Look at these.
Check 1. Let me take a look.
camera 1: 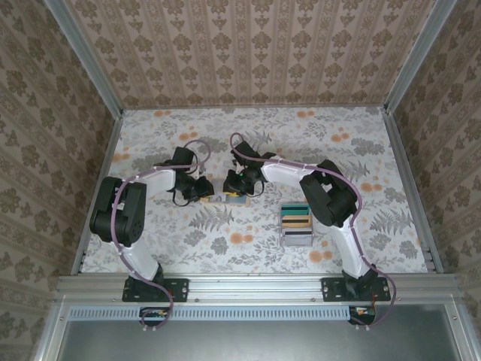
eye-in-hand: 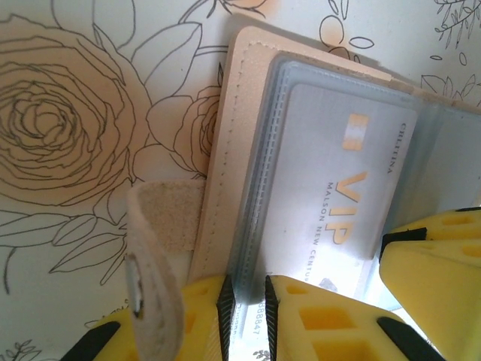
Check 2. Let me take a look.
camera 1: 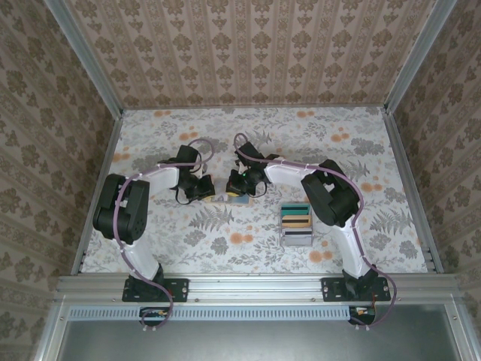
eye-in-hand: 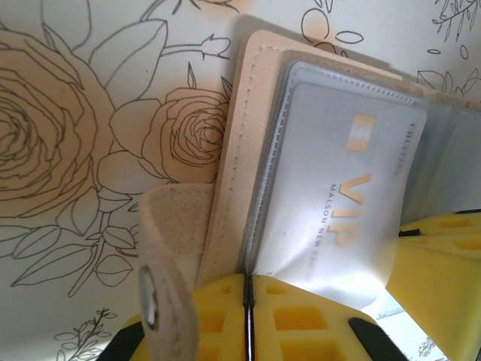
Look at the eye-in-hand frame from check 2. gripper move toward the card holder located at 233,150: 0 cm to the left, then 4 cm up, then 0 cm forward.
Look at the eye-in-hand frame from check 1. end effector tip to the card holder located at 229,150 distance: 5 cm.
